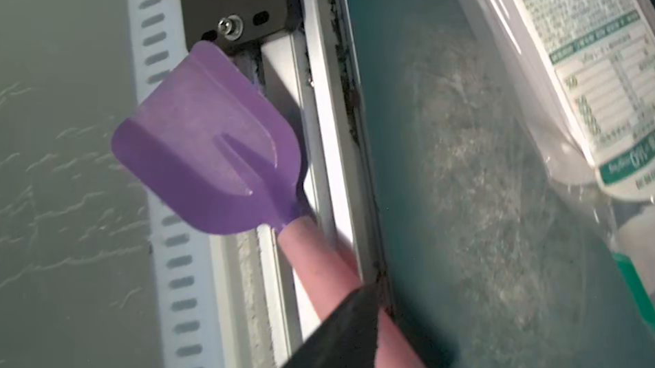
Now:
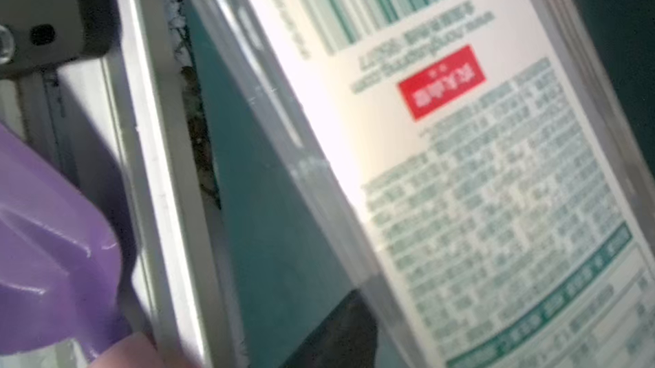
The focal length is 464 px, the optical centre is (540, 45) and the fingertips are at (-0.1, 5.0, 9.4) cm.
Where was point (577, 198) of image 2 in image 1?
out of view
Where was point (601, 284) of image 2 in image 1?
[624, 32]
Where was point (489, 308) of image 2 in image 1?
[569, 28]
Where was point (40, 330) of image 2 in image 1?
[245, 218]
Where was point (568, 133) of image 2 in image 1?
out of view
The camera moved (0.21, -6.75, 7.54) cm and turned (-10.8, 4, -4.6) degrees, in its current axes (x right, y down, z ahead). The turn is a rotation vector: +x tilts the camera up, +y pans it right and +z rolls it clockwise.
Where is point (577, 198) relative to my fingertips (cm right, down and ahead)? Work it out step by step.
Match in image 1: out of view, so can't triangulate
Depth: about 7.5 cm
Right of the camera: about 0.6 cm
Down from the camera: about 2.3 cm
From the fingertips = (right, down, depth) - fingertips = (0.6, 2.3, 7.5) - (-0.1, 5.0, 9.4) = (0.7, -2.7, -1.9) cm
If I closed now, would that point be between the fingertips? no
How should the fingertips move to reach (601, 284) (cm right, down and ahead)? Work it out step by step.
Match in image 1: (624, 32)
Lens distortion: small
Corrected for the turn = (624, 32) rotated by (10.8, -4, 4.6) degrees = (597, -51)
Parallax in y = -51 - 284 = -335 px
Pixels from centre = -51 - 45 = -96 px
Depth = (focal length * move down - pixels from centre * move ahead) / parallax = (464 * (-6.75) - (-96) * 7.54) / (-335) = (-3132 - (-723.84)) / (-335) = -2408.16 / (-335) = 7.2 cm
Right of the camera: about 0.9 cm
Down from the camera: about 3.5 cm
From the fingertips = (right, down, depth) - fingertips = (0.9, 3.5, 7.2) - (-0.1, 5.0, 9.4) = (1.0, -1.5, -2.2) cm
If I closed now, would that point be between the fingertips? no
